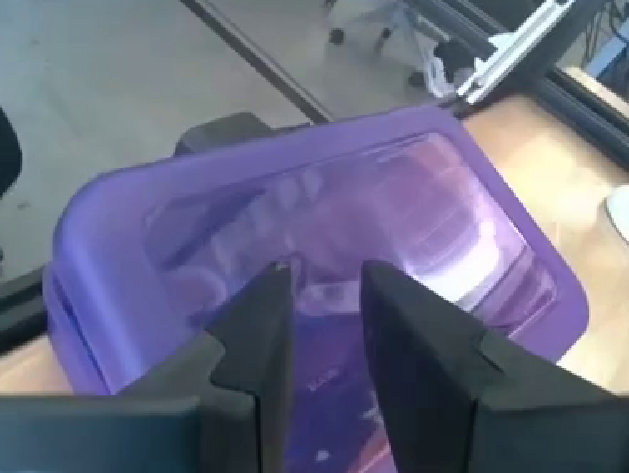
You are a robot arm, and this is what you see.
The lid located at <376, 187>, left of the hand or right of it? Right, as far as I can tell.
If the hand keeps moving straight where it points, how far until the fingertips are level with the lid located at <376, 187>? Around 3.7 inches to go.
